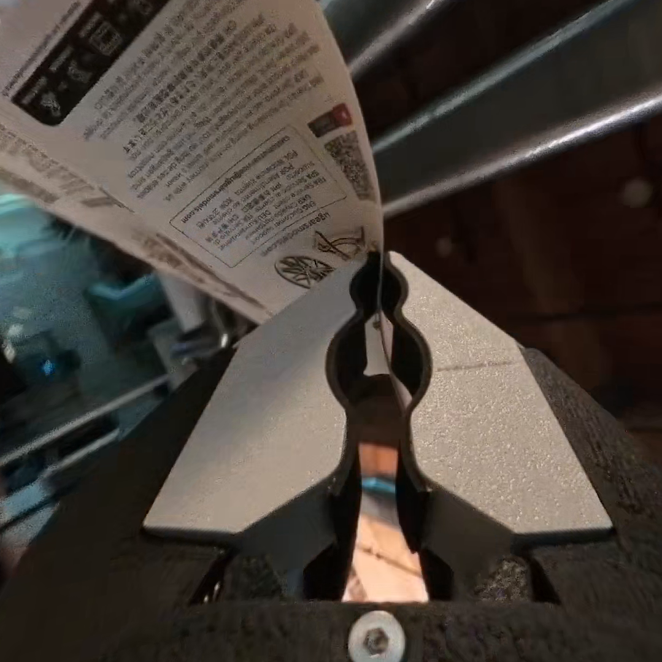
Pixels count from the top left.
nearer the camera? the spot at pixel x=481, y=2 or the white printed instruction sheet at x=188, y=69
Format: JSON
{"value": "white printed instruction sheet at x=188, y=69"}

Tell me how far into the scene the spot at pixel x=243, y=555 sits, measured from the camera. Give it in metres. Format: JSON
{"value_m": 0.067}

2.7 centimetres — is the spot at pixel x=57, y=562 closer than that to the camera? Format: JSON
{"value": false}

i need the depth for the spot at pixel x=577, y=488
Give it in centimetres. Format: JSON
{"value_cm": 6.8}

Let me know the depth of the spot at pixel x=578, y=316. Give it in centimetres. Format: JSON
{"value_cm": 258.8}

